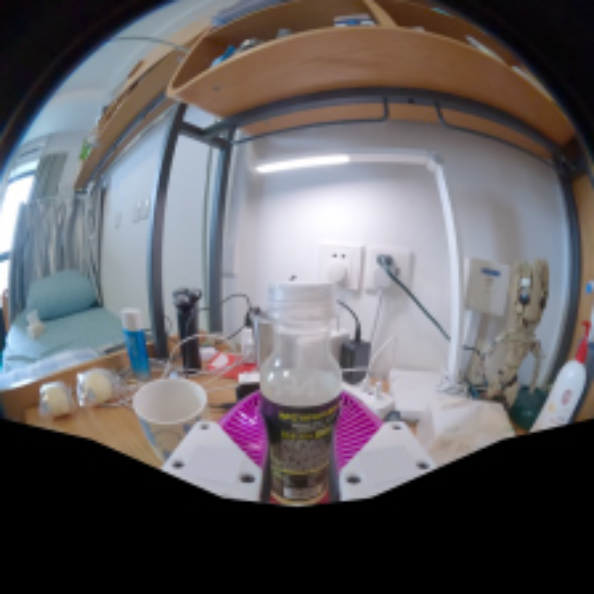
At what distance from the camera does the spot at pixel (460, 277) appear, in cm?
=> 27.4 centimeters
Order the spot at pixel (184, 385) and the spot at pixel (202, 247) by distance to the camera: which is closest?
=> The spot at pixel (184, 385)
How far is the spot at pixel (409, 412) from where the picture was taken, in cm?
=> 27.0 centimeters
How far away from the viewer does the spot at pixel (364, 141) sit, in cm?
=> 36.8 centimeters
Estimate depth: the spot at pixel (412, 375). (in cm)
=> 37.5 centimeters
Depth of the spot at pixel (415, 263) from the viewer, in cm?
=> 37.2 centimeters
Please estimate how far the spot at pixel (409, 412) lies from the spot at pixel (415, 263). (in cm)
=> 24.9 centimeters
